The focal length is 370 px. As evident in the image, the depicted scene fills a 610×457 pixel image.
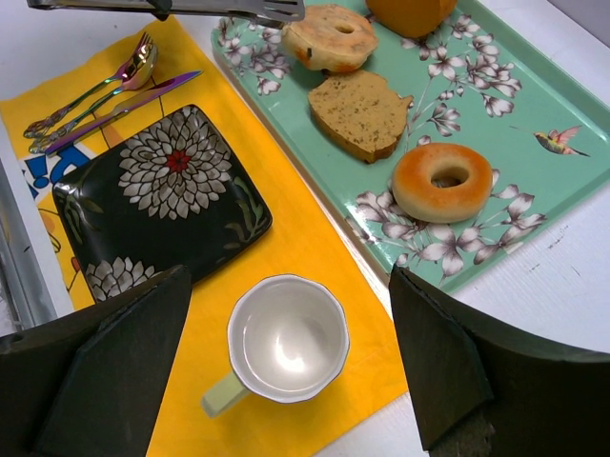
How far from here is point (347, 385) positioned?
33.3 centimetres

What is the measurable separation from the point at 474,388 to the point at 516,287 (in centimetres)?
32.2

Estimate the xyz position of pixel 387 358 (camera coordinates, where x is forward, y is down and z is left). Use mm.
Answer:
(333, 111, -73)

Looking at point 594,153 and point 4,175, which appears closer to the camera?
point 594,153

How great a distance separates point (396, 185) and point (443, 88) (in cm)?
15.7

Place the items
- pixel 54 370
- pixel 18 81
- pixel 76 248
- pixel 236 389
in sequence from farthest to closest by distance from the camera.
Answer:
pixel 18 81, pixel 76 248, pixel 236 389, pixel 54 370

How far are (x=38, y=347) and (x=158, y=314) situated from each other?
0.158ft

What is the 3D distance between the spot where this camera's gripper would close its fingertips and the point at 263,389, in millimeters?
126

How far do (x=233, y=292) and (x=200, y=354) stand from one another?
0.066 meters

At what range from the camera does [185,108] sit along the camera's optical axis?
426 mm

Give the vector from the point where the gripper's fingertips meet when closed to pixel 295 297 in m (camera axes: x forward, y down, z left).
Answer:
(0.136, 0.032, 0.001)

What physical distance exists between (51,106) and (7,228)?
6.67 inches

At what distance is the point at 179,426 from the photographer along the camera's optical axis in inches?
13.20

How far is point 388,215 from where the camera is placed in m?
0.389

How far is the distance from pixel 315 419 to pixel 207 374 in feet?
0.353

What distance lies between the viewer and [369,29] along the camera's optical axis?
0.430 m

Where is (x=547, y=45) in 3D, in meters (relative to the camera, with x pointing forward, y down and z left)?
(0.451, -0.231, -0.296)

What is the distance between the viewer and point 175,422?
1.104 feet

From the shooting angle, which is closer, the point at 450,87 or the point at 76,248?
the point at 76,248

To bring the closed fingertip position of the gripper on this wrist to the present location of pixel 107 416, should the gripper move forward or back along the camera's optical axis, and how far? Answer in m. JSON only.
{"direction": "back", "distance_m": 0.065}

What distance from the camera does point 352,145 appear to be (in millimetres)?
400

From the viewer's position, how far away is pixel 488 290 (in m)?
0.357

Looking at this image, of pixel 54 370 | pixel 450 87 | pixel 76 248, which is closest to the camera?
pixel 54 370

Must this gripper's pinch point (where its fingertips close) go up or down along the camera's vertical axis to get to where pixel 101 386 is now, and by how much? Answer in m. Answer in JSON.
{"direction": "down", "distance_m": 0.017}

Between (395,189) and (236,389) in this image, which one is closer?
(236,389)

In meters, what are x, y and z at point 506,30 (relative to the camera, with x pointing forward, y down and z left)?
(0.450, -0.248, -0.245)

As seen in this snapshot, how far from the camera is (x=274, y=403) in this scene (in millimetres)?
334
